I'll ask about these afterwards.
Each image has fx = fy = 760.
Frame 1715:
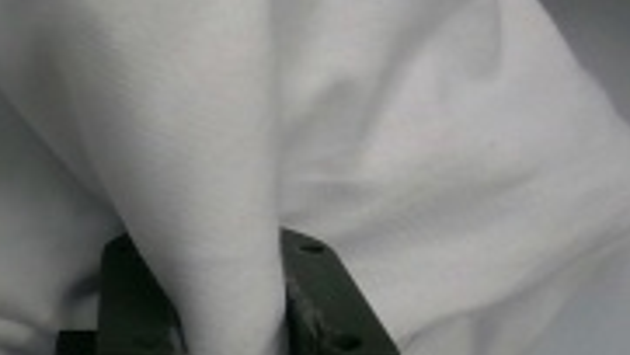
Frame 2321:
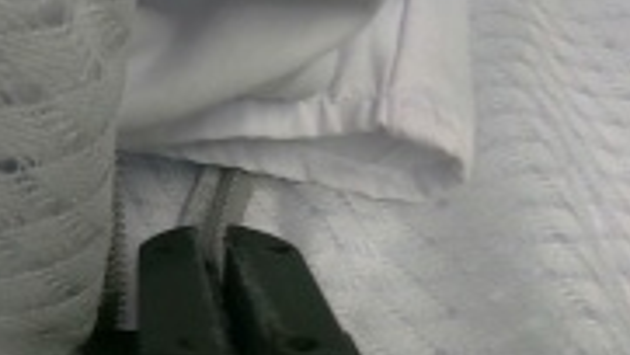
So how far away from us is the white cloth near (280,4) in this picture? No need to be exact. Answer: roughly 10 cm
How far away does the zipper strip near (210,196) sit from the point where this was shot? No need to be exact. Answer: roughly 12 cm
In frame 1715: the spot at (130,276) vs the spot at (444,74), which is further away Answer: the spot at (444,74)
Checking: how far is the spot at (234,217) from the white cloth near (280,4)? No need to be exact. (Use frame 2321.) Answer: roughly 3 cm
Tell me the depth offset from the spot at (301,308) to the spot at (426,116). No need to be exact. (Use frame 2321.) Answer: roughly 3 cm
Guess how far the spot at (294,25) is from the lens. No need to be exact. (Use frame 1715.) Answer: roughly 10 cm
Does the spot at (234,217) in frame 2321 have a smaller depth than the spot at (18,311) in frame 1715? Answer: no
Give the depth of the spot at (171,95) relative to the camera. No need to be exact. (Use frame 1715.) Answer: roughly 8 cm
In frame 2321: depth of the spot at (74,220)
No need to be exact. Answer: roughly 8 cm
